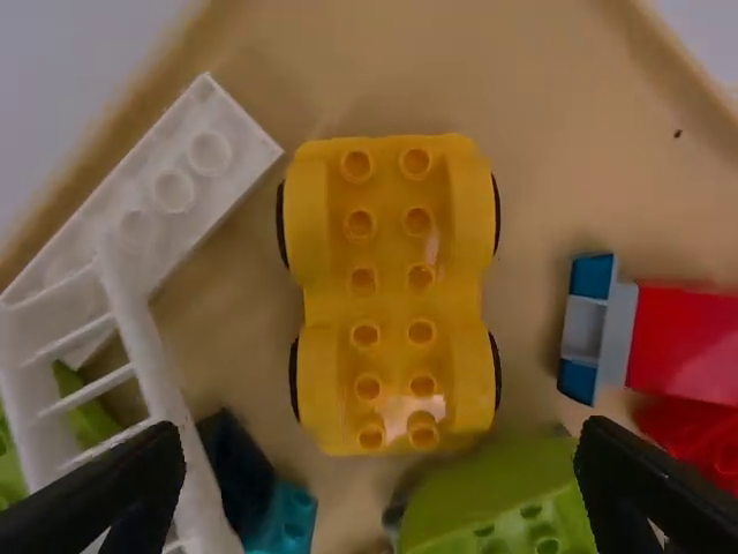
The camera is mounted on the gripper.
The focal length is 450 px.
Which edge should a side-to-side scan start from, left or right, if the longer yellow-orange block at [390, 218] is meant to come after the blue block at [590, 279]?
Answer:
right
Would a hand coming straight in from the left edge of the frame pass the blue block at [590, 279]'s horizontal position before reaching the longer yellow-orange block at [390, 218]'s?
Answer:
no
